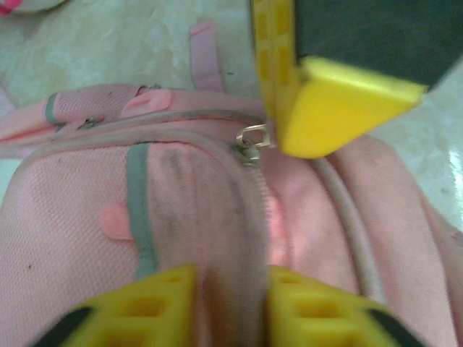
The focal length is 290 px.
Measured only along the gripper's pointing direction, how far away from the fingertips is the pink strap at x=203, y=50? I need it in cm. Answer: 24.4
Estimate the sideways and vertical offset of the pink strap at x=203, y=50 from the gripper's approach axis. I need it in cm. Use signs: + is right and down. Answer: -2.6, -6.0
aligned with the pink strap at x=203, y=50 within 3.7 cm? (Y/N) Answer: N.
